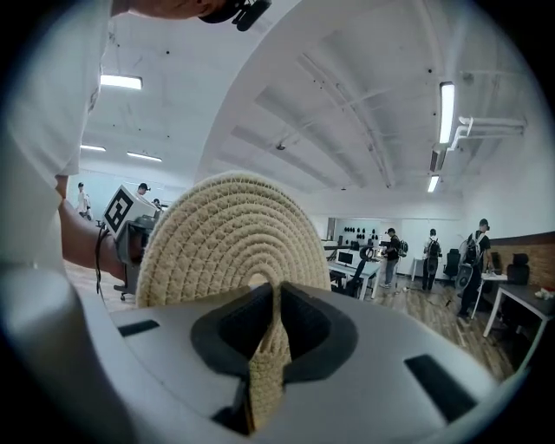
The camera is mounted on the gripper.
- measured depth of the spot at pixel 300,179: 5.96 m
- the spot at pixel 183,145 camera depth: 3.63 m
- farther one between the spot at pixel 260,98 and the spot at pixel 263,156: The spot at pixel 263,156
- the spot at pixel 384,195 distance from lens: 4.52 m
